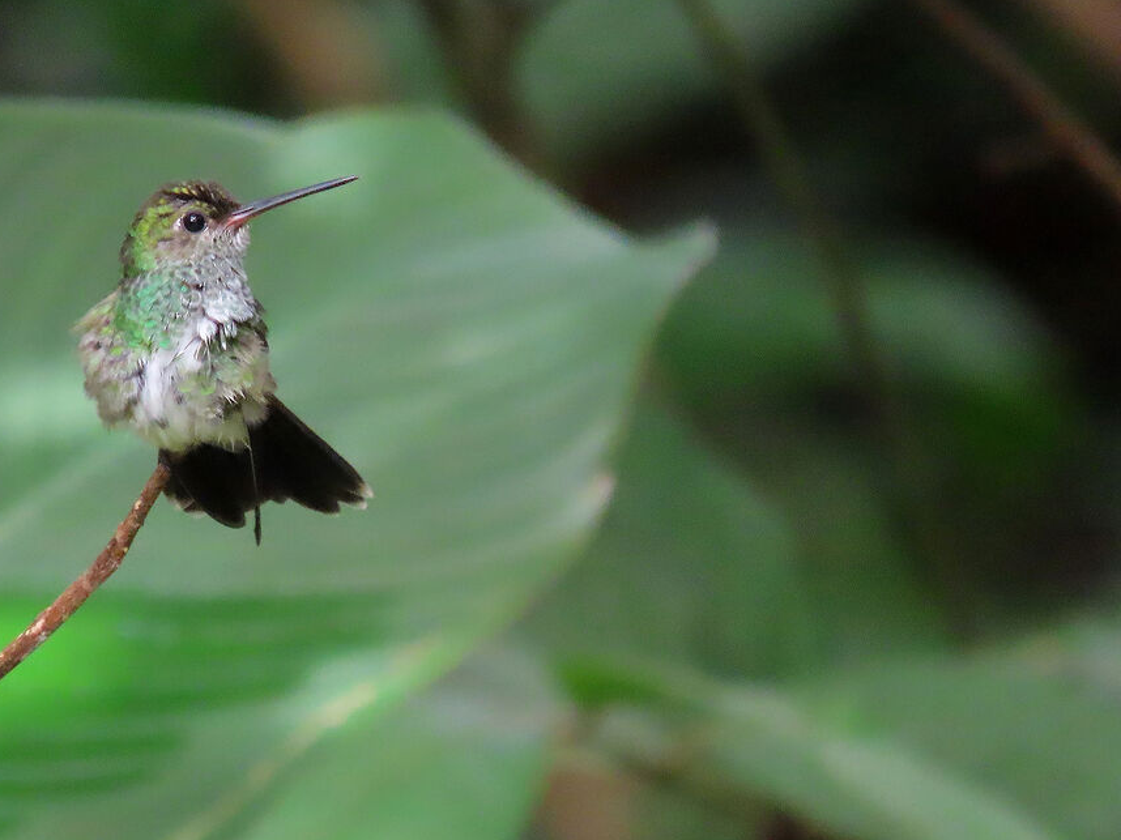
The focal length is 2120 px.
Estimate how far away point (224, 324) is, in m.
0.31
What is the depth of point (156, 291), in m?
0.32
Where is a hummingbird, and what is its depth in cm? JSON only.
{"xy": [205, 363], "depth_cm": 31.1}
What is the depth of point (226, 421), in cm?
31.2
